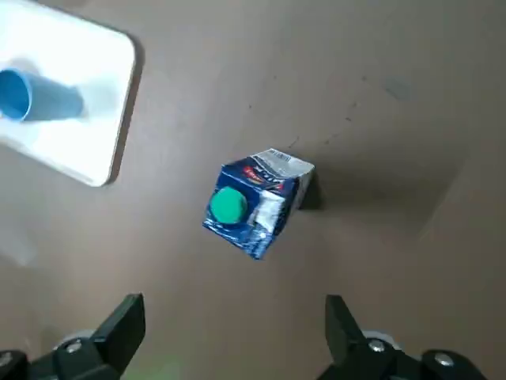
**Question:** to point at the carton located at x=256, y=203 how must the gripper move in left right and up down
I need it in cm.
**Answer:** 1.0 to the right; 2.9 up

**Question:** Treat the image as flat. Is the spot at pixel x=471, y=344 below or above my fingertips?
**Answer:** below

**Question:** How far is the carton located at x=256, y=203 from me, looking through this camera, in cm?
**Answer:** 28.0

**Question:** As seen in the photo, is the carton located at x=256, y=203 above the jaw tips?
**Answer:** yes

